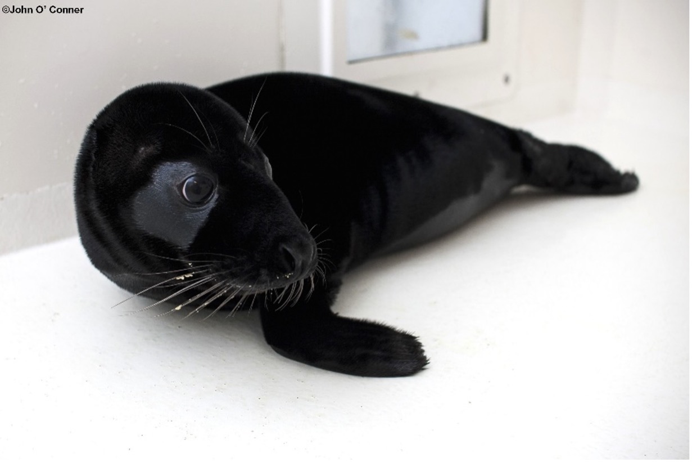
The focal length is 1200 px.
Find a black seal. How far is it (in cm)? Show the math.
Pixel: (295, 197)
Endpoints: (78, 206), (635, 185)
Span in the image = sqrt((635 - 78)^2 + (206 - 185)^2) = 557 px
Actual span: about 62.0 cm
Depth = focal length * actual span / span in the image = 1200 * 62.0 / 557 = 133.6 cm
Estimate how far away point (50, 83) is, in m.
1.501
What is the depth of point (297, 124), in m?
1.474
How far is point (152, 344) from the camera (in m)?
1.346
